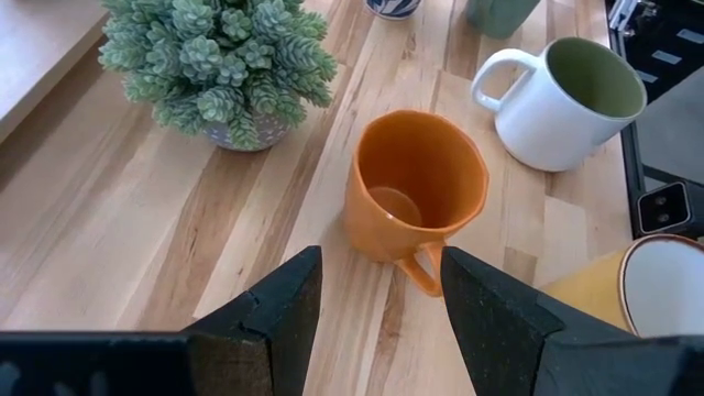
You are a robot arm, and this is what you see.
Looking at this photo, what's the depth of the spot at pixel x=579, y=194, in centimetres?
Maybe 36.1 cm.

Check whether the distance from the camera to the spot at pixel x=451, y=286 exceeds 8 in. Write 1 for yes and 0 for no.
0

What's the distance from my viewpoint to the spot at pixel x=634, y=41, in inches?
About 24.2 in from the camera.

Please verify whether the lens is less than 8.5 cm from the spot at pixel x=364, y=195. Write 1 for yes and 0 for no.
0

